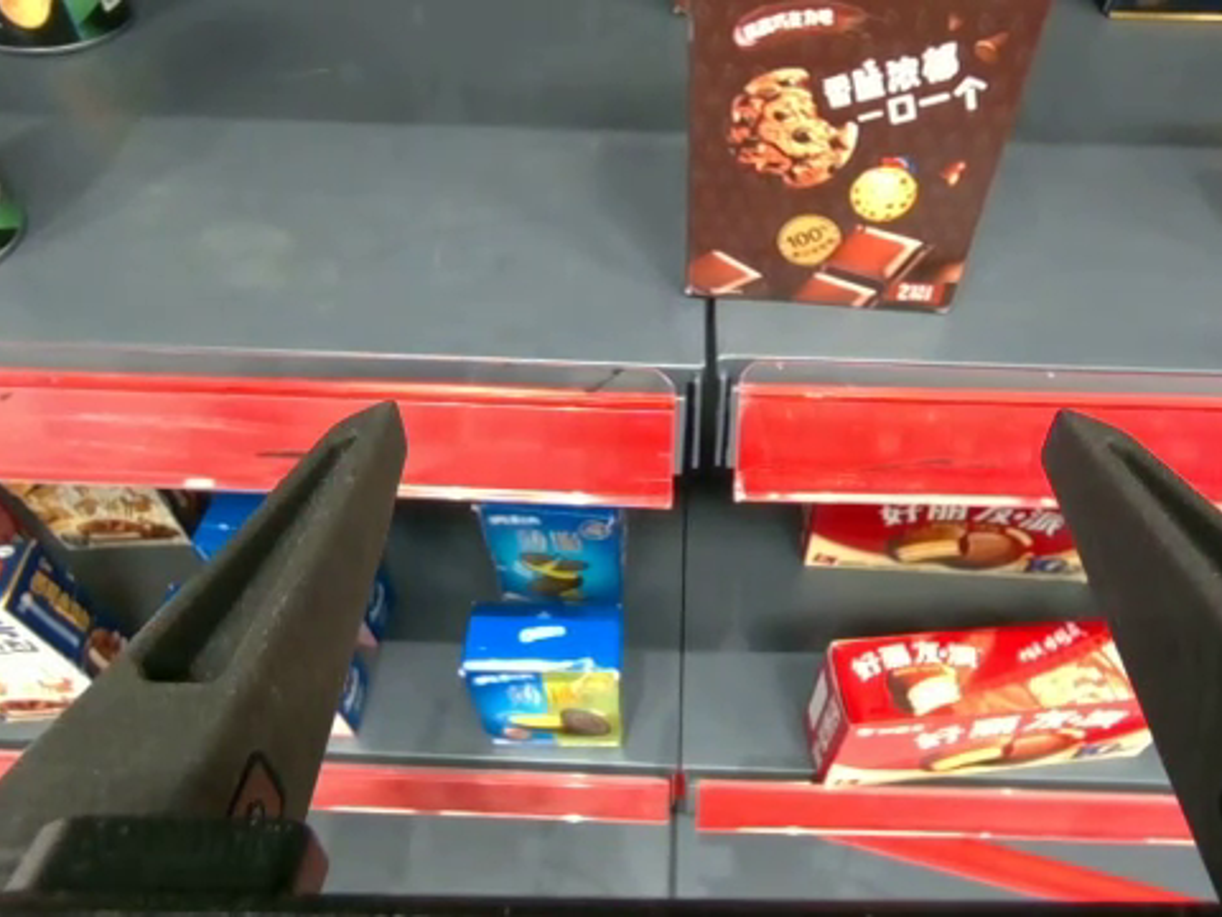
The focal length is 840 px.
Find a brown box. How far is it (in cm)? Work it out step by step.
Position in the image: (854, 90)
Edges: (691, 151), (997, 155)
Size in the image = √((997 - 691)² + (155 - 151)²) = 306 px
Real size ≈ 9.1 cm
Distance = focal length · real size / size in the image = 840 · 9.1 / 306 = 25.0 cm
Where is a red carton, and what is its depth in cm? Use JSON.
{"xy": [955, 701], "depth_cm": 49.9}
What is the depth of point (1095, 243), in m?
0.31
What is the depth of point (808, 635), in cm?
63.3
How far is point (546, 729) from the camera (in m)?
0.55
